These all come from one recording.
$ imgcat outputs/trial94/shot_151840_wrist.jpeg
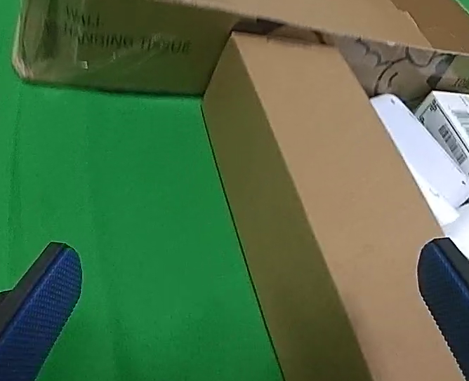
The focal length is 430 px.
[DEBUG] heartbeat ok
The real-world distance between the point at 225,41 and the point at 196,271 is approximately 6.2 inches.
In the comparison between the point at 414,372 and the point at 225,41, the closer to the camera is the point at 414,372.
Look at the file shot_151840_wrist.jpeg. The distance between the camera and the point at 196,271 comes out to 10.0 inches.
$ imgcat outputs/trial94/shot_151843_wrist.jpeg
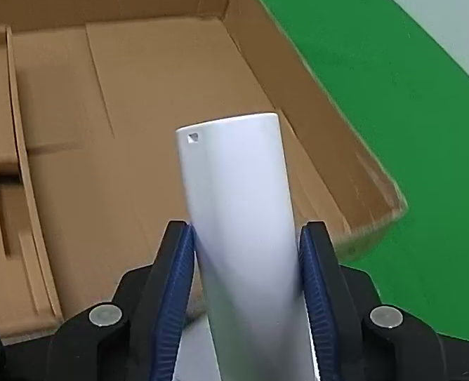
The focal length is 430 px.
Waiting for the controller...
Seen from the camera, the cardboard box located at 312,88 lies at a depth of 17.8 inches.
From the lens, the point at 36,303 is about 9.8 inches away.
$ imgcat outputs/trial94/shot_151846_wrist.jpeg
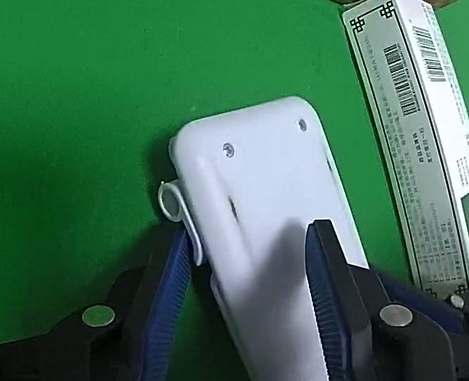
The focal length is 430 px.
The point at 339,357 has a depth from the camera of 3.2 inches.
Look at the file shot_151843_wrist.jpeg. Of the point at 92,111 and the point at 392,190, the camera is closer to the point at 392,190.
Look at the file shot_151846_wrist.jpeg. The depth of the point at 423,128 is 8.5 inches.
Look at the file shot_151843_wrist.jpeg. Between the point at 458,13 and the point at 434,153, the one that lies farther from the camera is the point at 458,13.
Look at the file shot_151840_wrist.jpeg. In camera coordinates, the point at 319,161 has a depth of 9.1 inches.
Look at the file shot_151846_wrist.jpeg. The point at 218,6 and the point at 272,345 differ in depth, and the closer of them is the point at 272,345.
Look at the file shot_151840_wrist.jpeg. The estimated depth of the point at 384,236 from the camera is 8.4 inches.
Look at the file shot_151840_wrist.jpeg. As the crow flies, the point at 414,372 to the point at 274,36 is 9.3 inches.
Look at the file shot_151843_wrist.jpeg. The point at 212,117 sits 18.6 inches from the camera.
